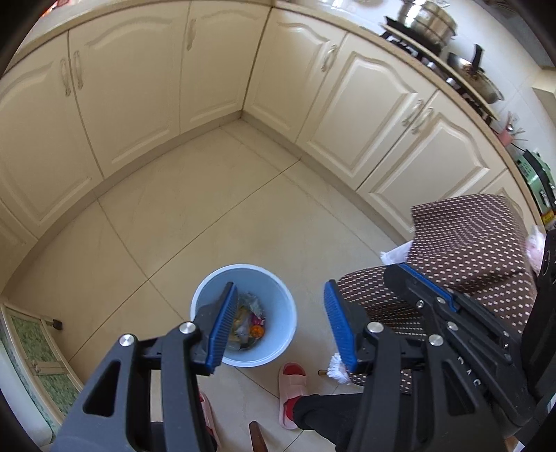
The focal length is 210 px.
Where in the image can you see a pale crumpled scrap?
[536, 243]

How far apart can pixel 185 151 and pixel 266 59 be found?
24.69 inches

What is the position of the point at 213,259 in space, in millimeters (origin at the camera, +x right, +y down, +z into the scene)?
(-243, 98, 757)

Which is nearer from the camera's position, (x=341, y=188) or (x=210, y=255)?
(x=210, y=255)

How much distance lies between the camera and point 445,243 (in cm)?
36.9

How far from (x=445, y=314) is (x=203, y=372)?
0.121 meters

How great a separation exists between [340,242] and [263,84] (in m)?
0.903

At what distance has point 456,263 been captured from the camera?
25.3 centimetres

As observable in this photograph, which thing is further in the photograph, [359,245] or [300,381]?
[359,245]

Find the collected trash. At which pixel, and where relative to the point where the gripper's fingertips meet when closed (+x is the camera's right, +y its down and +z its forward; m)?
(248,325), offset (-0.098, 0.258, 0.498)

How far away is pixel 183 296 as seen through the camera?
660mm

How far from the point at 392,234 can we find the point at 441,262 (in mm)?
826

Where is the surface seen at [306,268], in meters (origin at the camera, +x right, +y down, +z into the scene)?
(0.107, 0.143, 0.849)

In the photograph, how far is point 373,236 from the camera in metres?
1.038

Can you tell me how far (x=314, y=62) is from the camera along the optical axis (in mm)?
705

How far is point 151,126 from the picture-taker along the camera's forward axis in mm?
706

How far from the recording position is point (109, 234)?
65.8cm

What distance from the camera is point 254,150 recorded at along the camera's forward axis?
1093 mm

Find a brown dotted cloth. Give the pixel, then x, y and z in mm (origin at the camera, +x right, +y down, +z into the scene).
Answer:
(462, 250), at (297, 30, 254)
